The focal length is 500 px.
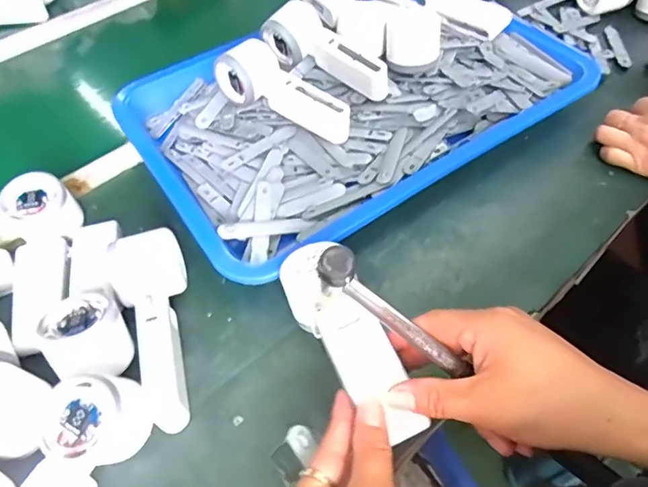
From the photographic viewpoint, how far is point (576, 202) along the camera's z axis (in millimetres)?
493

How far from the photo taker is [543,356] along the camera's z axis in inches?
11.19

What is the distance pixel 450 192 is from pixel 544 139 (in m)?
0.133

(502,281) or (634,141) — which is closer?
(502,281)

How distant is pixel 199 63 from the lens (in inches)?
24.36

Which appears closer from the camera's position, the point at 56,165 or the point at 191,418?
the point at 191,418

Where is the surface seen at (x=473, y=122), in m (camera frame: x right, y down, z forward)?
(0.164, -0.133, 0.552)

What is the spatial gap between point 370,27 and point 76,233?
1.417ft

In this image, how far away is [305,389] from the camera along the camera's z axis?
0.398 metres

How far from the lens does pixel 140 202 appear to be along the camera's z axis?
529 mm

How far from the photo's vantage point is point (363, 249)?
468 mm

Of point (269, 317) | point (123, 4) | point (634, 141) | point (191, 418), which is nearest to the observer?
point (191, 418)

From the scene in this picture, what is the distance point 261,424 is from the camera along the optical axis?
0.380 m

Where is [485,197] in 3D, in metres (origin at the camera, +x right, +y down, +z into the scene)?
(0.160, -0.046, 0.498)

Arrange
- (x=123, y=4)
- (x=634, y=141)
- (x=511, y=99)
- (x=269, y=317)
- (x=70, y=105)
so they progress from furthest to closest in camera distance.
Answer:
(x=70, y=105) > (x=123, y=4) > (x=511, y=99) > (x=634, y=141) > (x=269, y=317)

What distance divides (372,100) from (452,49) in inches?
5.48

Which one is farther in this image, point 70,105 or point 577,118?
point 70,105

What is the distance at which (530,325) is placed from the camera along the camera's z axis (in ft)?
0.970

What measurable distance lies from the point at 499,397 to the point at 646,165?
0.336m

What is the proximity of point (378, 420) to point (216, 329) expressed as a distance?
0.576ft

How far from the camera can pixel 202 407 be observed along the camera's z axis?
381 millimetres

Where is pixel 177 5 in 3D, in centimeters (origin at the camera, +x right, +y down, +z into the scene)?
(-46.9, -76.3, 161.3)

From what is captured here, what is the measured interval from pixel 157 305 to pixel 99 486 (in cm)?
13.0
